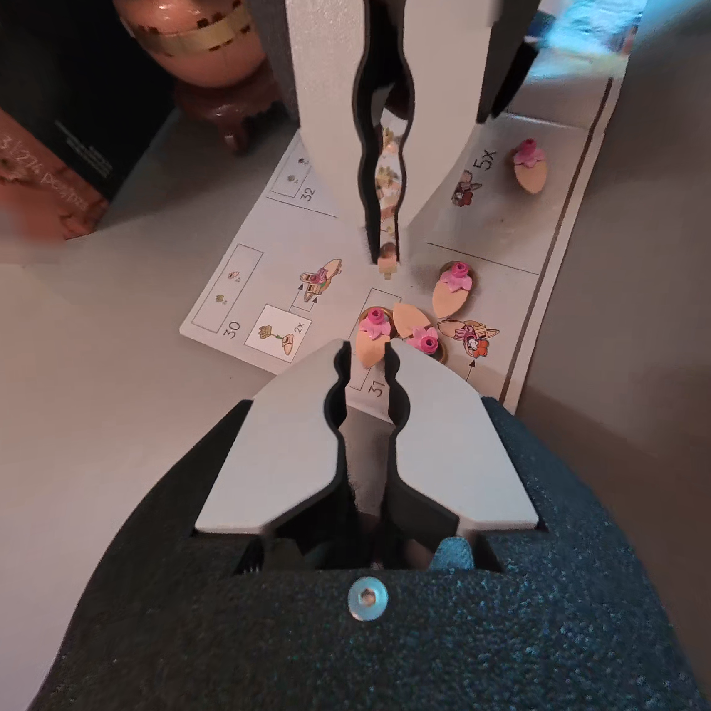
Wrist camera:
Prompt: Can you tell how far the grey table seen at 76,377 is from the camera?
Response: 19.2 cm, roughly.

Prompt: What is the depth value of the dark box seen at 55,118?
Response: Somewhere near 19.0 cm.

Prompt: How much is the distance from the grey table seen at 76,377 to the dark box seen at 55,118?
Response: It comes to 13.9 cm.

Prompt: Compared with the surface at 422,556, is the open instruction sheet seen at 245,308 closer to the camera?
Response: Nope

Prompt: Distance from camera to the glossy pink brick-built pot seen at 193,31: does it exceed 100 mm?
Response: Yep

